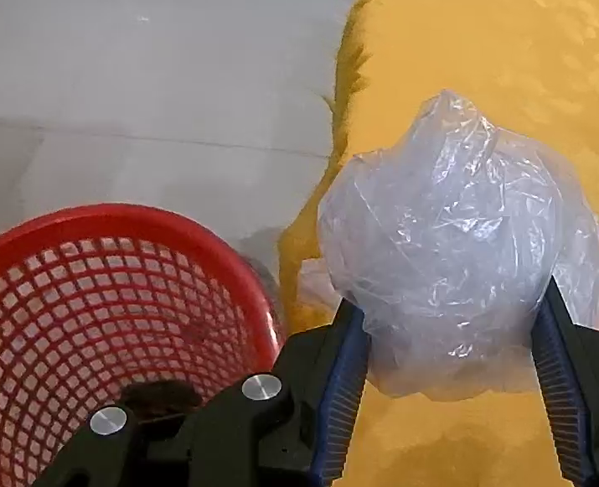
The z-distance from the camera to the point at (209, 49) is 109.0 cm.
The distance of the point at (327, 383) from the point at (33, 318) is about 26.0 cm.
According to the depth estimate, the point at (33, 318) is 28.5 cm from the camera.
